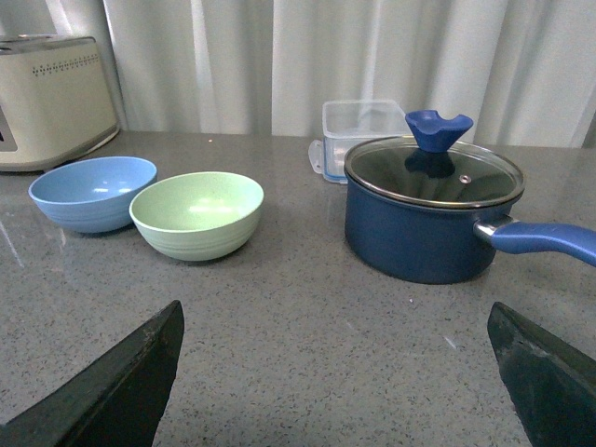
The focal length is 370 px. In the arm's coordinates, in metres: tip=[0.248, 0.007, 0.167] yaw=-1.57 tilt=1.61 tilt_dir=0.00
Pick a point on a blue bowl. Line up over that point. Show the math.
Blue bowl: pixel (77, 209)
Where the gripper would land: below the picture
Gap right in the picture ≈ -0.242 m
Gap up in the picture ≈ 0.270 m
Picture right, in the arm's axes = (cos(yaw), sin(yaw)) = (cos(-1.57), sin(-1.57)) = (0.001, -1.000)
Picture up, in the arm's axes = (-sin(yaw), cos(yaw)) = (1.000, 0.001)
Move = gap right × picture right + gap up × picture up = -0.242 × (0.001, -1.000) + 0.270 × (1.000, 0.001) = (0.270, 0.242) m
Goal = tip + move = (0.248, 0.007) + (0.270, 0.242) = (0.518, 0.249) m
Distance to move = √(0.270² + 0.242²) = 0.363 m
Already lined up (within 0.02 m)? 0.363 ≥ 0.02, so no
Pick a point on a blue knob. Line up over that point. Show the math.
Blue knob: pixel (435, 134)
Where the gripper would land: below the picture
Gap right in the picture ≈ 0.115 m
Gap up in the picture ≈ 0.259 m
Picture right, in the arm's axes = (cos(yaw), sin(yaw)) = (cos(-1.57), sin(-1.57)) = (0.001, -1.000)
Picture up, in the arm's axes = (-sin(yaw), cos(yaw)) = (1.000, 0.001)
Move = gap right × picture right + gap up × picture up = 0.115 × (0.001, -1.000) + 0.259 × (1.000, 0.001) = (0.259, -0.115) m
Goal = tip + move = (0.248, 0.007) + (0.259, -0.115) = (0.507, -0.108) m
Distance to move = √(0.259² + (-0.115)²) = 0.283 m
Already lined up (within 0.02 m)? 0.283 ≥ 0.02, so no
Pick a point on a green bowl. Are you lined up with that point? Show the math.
Green bowl: pixel (197, 216)
Where the gripper would land: below the picture
Gap right in the picture ≈ -0.133 m
Gap up in the picture ≈ 0.320 m
Picture right, in the arm's axes = (cos(yaw), sin(yaw)) = (cos(-1.57), sin(-1.57)) = (0.001, -1.000)
Picture up, in the arm's axes = (-sin(yaw), cos(yaw)) = (1.000, 0.001)
Move = gap right × picture right + gap up × picture up = -0.133 × (0.001, -1.000) + 0.320 × (1.000, 0.001) = (0.320, 0.133) m
Goal = tip + move = (0.248, 0.007) + (0.320, 0.133) = (0.568, 0.140) m
Distance to move = √(0.320² + 0.133²) = 0.347 m
Lined up (within 0.02 m)? 0.347 ≥ 0.02, so no
